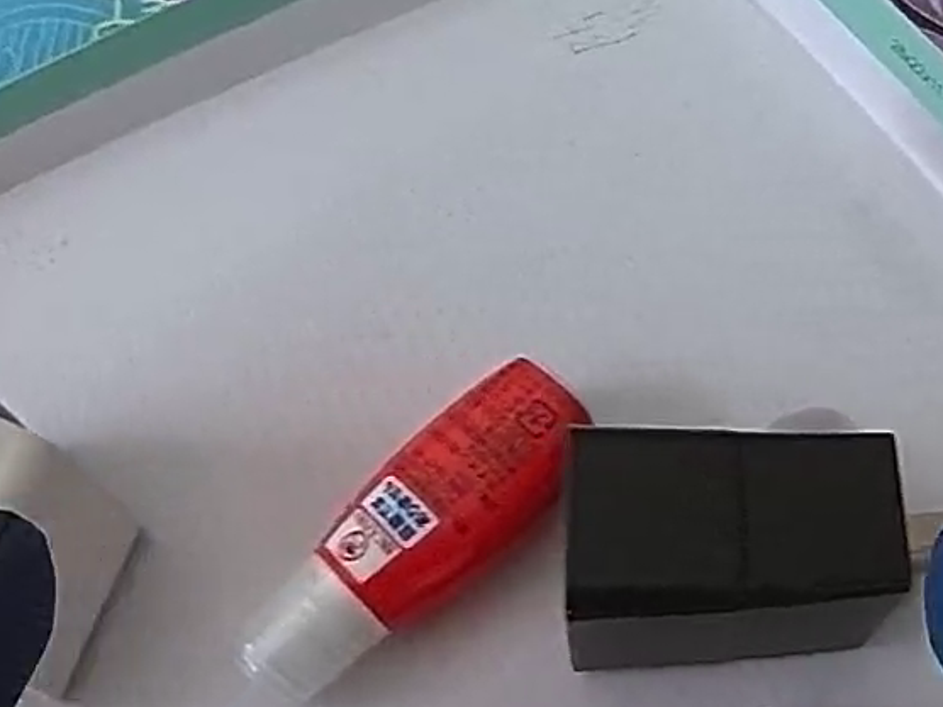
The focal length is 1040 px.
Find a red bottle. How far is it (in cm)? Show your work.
Pixel: (453, 499)
Opposite edges: (365, 488), (462, 585)
Apparent size = sqrt((462 - 365)**2 + (585 - 488)**2) = 137 px
Physical size ~ 2.3 cm
Distance from the camera = focal length * physical size / apparent size = 1040 * 2.3 / 137 = 17.5 cm
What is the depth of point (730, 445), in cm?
14.8
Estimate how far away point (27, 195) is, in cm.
26.3
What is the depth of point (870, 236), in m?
0.21
